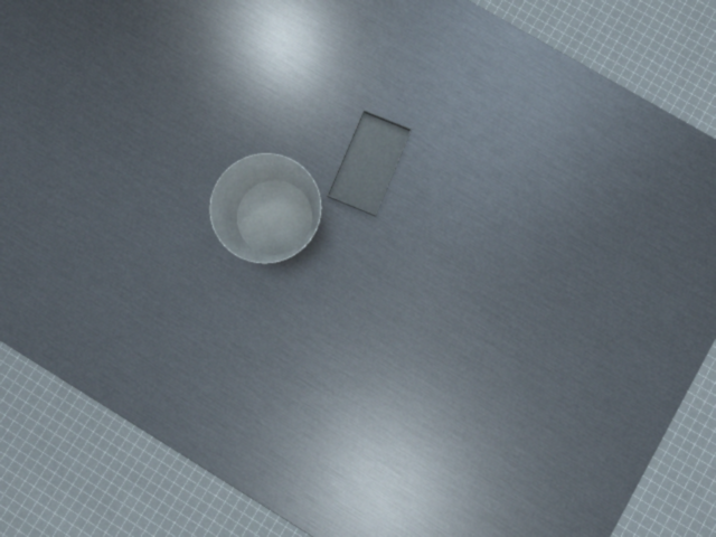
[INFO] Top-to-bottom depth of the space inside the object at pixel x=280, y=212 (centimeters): 7.2 centimeters
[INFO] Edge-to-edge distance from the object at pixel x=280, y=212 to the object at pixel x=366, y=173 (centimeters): 2.6 centimeters
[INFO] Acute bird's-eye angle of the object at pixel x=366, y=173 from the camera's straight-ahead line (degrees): 23 degrees
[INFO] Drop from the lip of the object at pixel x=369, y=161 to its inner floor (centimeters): 0.9 centimeters
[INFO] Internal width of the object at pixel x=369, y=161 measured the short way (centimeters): 8.0 centimeters
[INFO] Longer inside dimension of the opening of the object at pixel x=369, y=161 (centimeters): 14.7 centimeters
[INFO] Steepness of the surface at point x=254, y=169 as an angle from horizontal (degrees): 76 degrees
